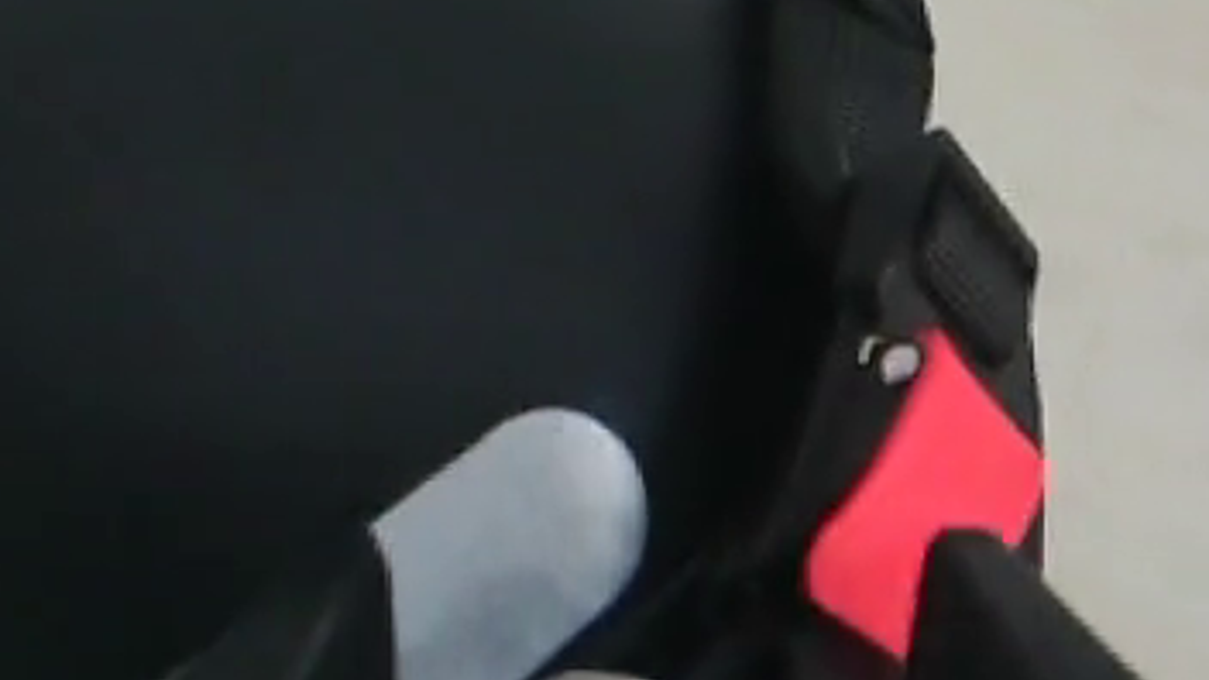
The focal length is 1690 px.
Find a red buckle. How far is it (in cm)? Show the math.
Location: (959, 465)
Edges: (868, 638), (991, 400)
Apparent span = √((991 − 868)² + (638 − 400)²) = 268 px
Actual span ≈ 2.6 cm
Depth = focal length × actual span / apparent span = 1690 × 2.6 / 268 = 16.4 cm
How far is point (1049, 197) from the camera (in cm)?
54.7
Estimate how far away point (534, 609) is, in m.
0.157
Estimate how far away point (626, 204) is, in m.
0.176
